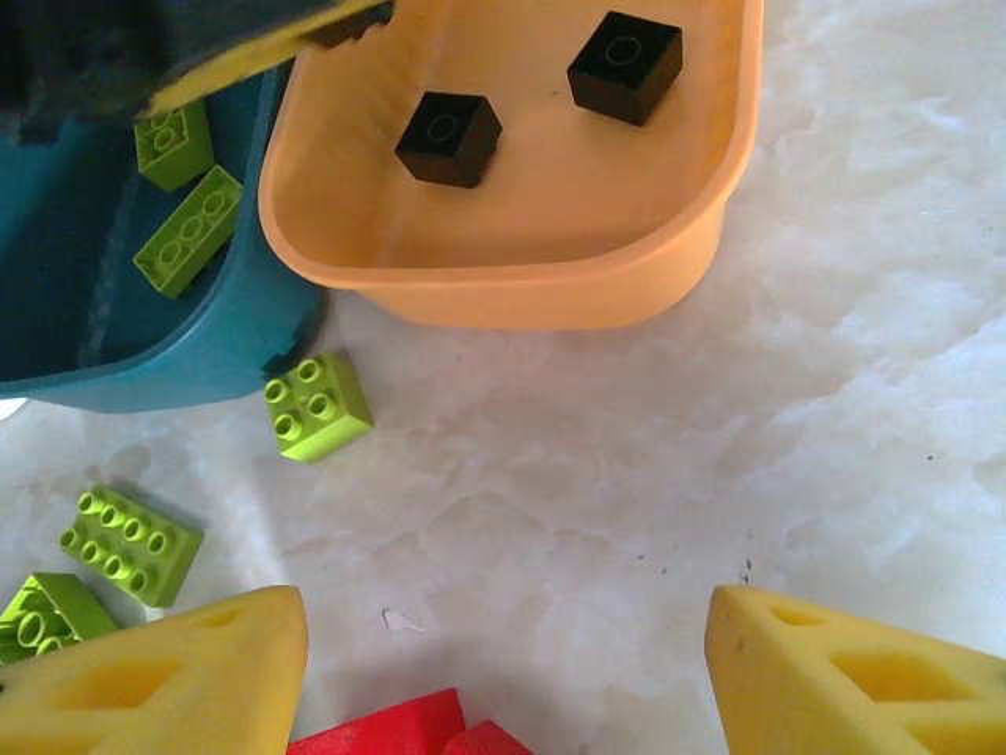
Turn this photo 90° to the right: does the lime green lego near (319, 409) end up above or below the long lime green brick near (128, 543)?
=> Below.
If the gripper drifted off the lime green lego near (319, 409) and ended up over the long lime green brick near (128, 543), which way did it drift, right or left?
=> Left.
